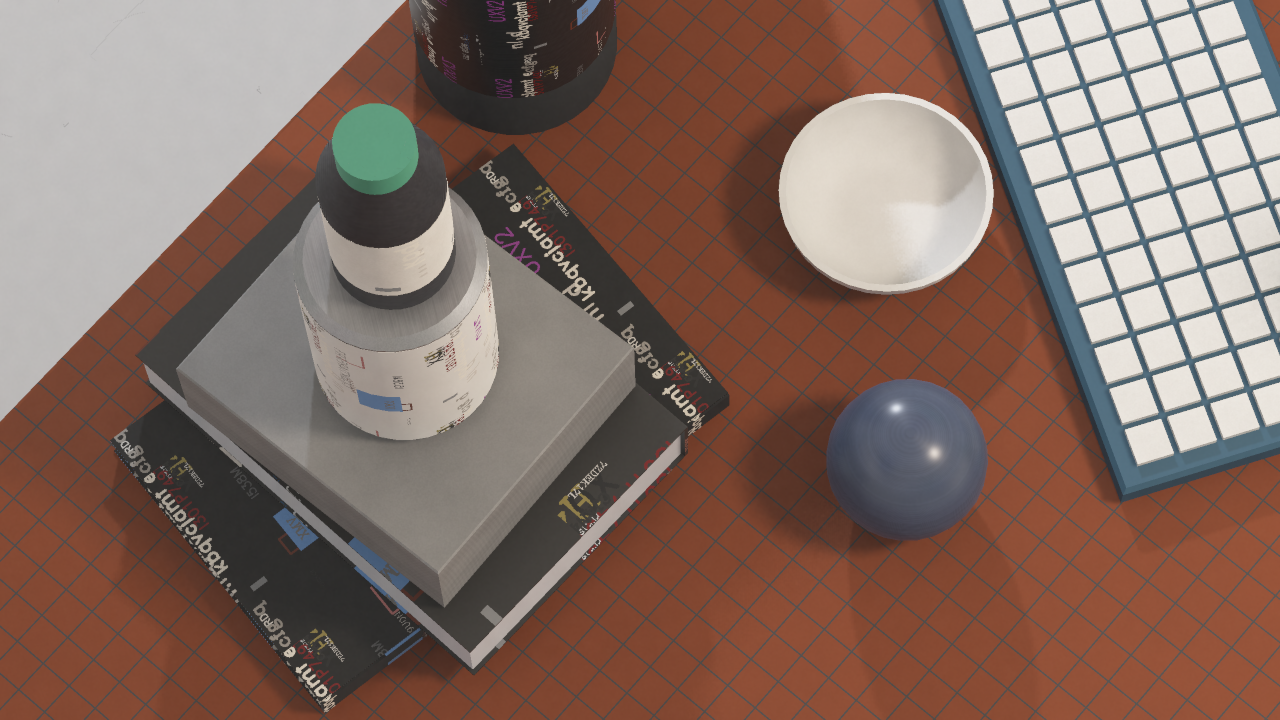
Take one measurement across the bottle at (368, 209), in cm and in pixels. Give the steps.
True span ≈ 4.7 cm
Endpoints: (322, 219), (448, 193)
Span in pixels = √((448 - 322)² + (219 - 193)²) = 129 px
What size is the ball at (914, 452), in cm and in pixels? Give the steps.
True span ≈ 6.5 cm
Endpoints: (846, 512), (967, 408)
Span in pixels = √((967 - 846)² + (512 - 408)²) = 160 px
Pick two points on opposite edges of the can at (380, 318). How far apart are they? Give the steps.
True span ≈ 7.3 cm
Endpoints: (306, 328), (493, 305)
Span in pixels = √((493 - 306)² + (328 - 305)²) = 188 px
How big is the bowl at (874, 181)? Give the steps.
True span ≈ 8.9 cm
Endpoints: (812, 119), (959, 266)
Span in pixels = √((959 - 812)² + (266 - 119)²) = 208 px
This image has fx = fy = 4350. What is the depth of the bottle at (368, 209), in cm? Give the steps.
Distance from the camera = focal length × true span / span in pixels = 4350 × 4.7 / 129 = 158.5 cm
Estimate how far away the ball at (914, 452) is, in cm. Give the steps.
Distance from the camera = focal length × true span / span in pixels = 4350 × 6.5 / 160 = 176.7 cm
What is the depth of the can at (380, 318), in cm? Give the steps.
Distance from the camera = focal length × true span / span in pixels = 4350 × 7.3 / 188 = 168.9 cm
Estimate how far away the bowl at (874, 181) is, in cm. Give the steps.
Distance from the camera = focal length × true span / span in pixels = 4350 × 8.9 / 208 = 186.1 cm
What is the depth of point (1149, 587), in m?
1.813
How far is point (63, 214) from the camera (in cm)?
252.8
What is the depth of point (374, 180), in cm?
154.5
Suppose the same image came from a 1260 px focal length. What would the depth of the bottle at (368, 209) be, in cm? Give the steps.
Distance from the camera = focal length × true span / span in pixels = 1260 × 4.7 / 129 = 45.9 cm
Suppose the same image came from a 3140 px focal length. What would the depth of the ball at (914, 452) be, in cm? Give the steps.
Distance from the camera = focal length × true span / span in pixels = 3140 × 6.5 / 160 = 127.6 cm
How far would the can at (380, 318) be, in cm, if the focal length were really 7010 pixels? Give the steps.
Distance from the camera = focal length × true span / span in pixels = 7010 × 7.3 / 188 = 272.2 cm
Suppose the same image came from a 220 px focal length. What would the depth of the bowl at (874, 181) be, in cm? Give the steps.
Distance from the camera = focal length × true span / span in pixels = 220 × 8.9 / 208 = 9.4 cm
